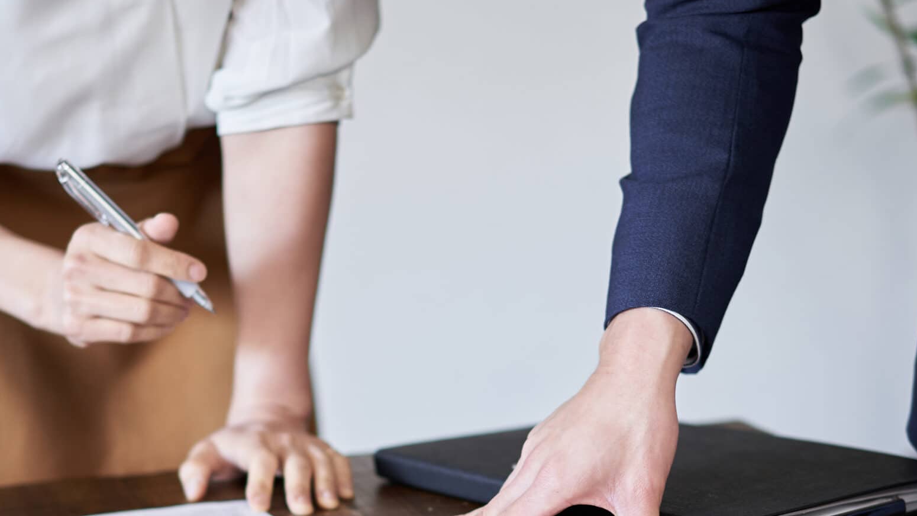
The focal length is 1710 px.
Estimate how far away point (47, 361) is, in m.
1.402
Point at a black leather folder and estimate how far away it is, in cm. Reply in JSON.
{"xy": [715, 483], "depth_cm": 103.7}
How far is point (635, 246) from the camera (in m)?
1.044
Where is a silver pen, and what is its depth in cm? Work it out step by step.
Location: (117, 220)
Edge pixels: (58, 167), (213, 310)
Size in pixels = √((213 - 58)² + (310 - 167)²) = 211 px
True size ≈ 14.8 cm
Depth = focal length · true size / size in pixels = 1710 · 14.8 / 211 = 119.9 cm
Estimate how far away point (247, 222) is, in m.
1.339
